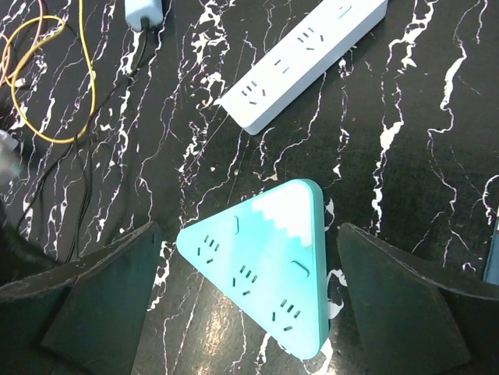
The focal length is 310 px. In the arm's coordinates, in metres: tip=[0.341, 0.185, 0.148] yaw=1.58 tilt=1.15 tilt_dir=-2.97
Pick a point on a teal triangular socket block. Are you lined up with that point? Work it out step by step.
Teal triangular socket block: pixel (260, 249)
Where the gripper would land if lowered vertically: (290, 244)
Error right in the picture ~ -0.024 m
Error up in the picture ~ -0.004 m
Picture right, in the arm's axes = (cos(yaw), sin(yaw)) = (cos(1.58), sin(1.58)) = (-0.009, 1.000)
Picture up, in the arm's axes = (-sin(yaw), cos(yaw)) = (-1.000, -0.009)
Move = error right * picture right + error up * picture up = -0.024 * (-0.009, 1.000) + (-0.004) * (-1.000, -0.009) = (0.004, -0.024) m
New position = tip + move = (0.341, 0.185) + (0.004, -0.024) = (0.345, 0.161) m
Length of the move = sqrt(0.004**2 + (-0.024)**2) = 0.024 m
Lined up (within 0.02 m)? 0.024 >= 0.02, so no
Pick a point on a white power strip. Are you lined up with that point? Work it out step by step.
White power strip: pixel (337, 23)
Where the gripper would land if lowered vertically: (290, 244)
Error right in the picture ~ 0.049 m
Error up in the picture ~ 0.192 m
Picture right, in the arm's axes = (cos(yaw), sin(yaw)) = (cos(1.58), sin(1.58)) = (-0.009, 1.000)
Picture up, in the arm's axes = (-sin(yaw), cos(yaw)) = (-1.000, -0.009)
Move = error right * picture right + error up * picture up = 0.049 * (-0.009, 1.000) + 0.192 * (-1.000, -0.009) = (-0.192, 0.047) m
New position = tip + move = (0.341, 0.185) + (-0.192, 0.047) = (0.149, 0.232) m
Length of the move = sqrt((-0.192)**2 + 0.047**2) = 0.198 m
Lined up (within 0.02 m)? 0.198 >= 0.02, so no
